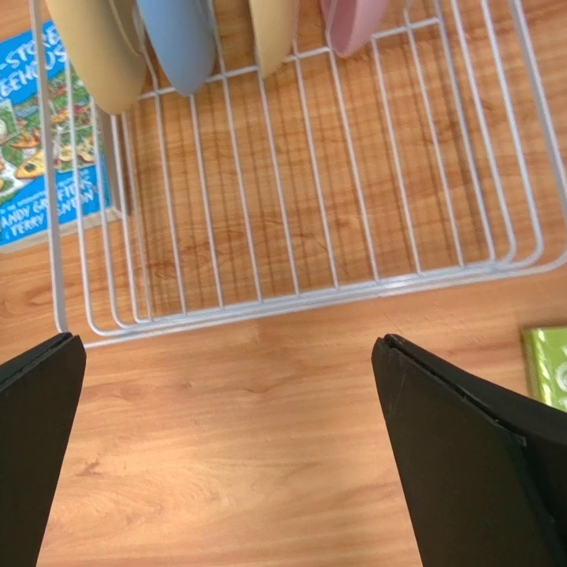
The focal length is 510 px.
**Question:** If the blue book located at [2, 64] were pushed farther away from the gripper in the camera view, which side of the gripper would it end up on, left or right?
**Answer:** Left.

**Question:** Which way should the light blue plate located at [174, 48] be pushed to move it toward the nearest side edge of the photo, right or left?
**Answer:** Left.

